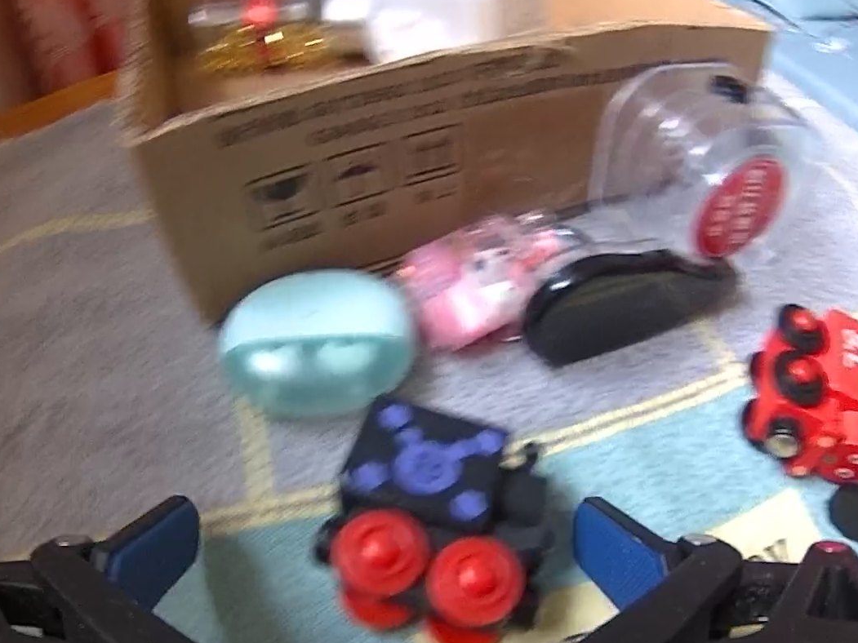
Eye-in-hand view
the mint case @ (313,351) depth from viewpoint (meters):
0.172
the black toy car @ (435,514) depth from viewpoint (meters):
0.130
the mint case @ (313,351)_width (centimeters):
6.0
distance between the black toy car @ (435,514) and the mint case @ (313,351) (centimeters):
6.4
